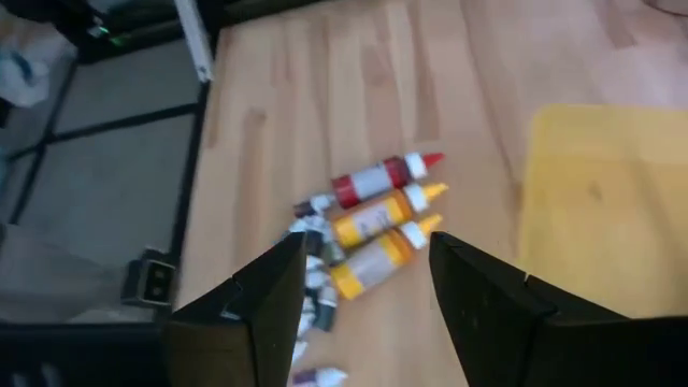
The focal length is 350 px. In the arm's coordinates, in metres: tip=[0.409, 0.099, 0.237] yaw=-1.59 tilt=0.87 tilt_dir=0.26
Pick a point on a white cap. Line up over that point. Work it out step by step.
White cap: at (414, 159)
Going straight down, the gripper lands at: (437, 326)
Gap right in the image: about -0.002 m
Gap up in the image: about 0.158 m
Image right, in the arm's axes = (cos(yaw), sin(yaw)) = (cos(-1.59), sin(-1.59)) = (-0.019, -1.000)
Image up, in the arm's axes = (-sin(yaw), cos(yaw)) = (1.000, -0.019)
Move = gap right * image right + gap up * image up = -0.002 * (-0.019, -1.000) + 0.158 * (1.000, -0.019) = (0.158, -0.001) m
New position = tip + move = (0.409, 0.099) + (0.158, -0.001) = (0.567, 0.098) m
Distance to move = sqrt(0.158^2 + (-0.001)^2) = 0.158 m
Lined up before moving (within 0.02 m)? 0.158 >= 0.02, so no
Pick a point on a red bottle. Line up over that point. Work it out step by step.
Red bottle: at (359, 186)
Going straight down, the gripper lands at: (437, 326)
Gap right in the image: about -0.059 m
Gap up in the image: about 0.133 m
Image right, in the arm's axes = (cos(yaw), sin(yaw)) = (cos(-1.59), sin(-1.59)) = (-0.019, -1.000)
Image up, in the arm's axes = (-sin(yaw), cos(yaw)) = (1.000, -0.019)
Move = gap right * image right + gap up * image up = -0.059 * (-0.019, -1.000) + 0.133 * (1.000, -0.019) = (0.134, 0.056) m
New position = tip + move = (0.409, 0.099) + (0.134, 0.056) = (0.543, 0.155) m
Distance to move = sqrt(0.134^2 + 0.056^2) = 0.145 m
Lined up before moving (within 0.02 m)? 0.145 >= 0.02, so no
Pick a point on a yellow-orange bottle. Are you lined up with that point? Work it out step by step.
Yellow-orange bottle: at (383, 256)
Going straight down, the gripper lands at: (437, 326)
Gap right in the image: about -0.039 m
Gap up in the image: about 0.059 m
Image right, in the arm's axes = (cos(yaw), sin(yaw)) = (cos(-1.59), sin(-1.59)) = (-0.019, -1.000)
Image up, in the arm's axes = (-sin(yaw), cos(yaw)) = (1.000, -0.019)
Move = gap right * image right + gap up * image up = -0.039 * (-0.019, -1.000) + 0.059 * (1.000, -0.019) = (0.060, 0.038) m
New position = tip + move = (0.409, 0.099) + (0.060, 0.038) = (0.469, 0.137) m
Distance to move = sqrt(0.060^2 + 0.038^2) = 0.071 m
Lined up (within 0.02 m)? 0.071 >= 0.02, so no
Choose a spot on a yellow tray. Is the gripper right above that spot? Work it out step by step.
Yellow tray: at (603, 246)
Going straight down, the gripper lands at: (437, 326)
Gap right in the image: about 0.153 m
Gap up in the image: about 0.062 m
Image right, in the arm's axes = (cos(yaw), sin(yaw)) = (cos(-1.59), sin(-1.59)) = (-0.019, -1.000)
Image up, in the arm's axes = (-sin(yaw), cos(yaw)) = (1.000, -0.019)
Move = gap right * image right + gap up * image up = 0.153 * (-0.019, -1.000) + 0.062 * (1.000, -0.019) = (0.059, -0.154) m
New position = tip + move = (0.409, 0.099) + (0.059, -0.154) = (0.468, -0.055) m
Distance to move = sqrt(0.059^2 + (-0.154)^2) = 0.165 m
Lined up (within 0.02 m)? 0.165 >= 0.02, so no
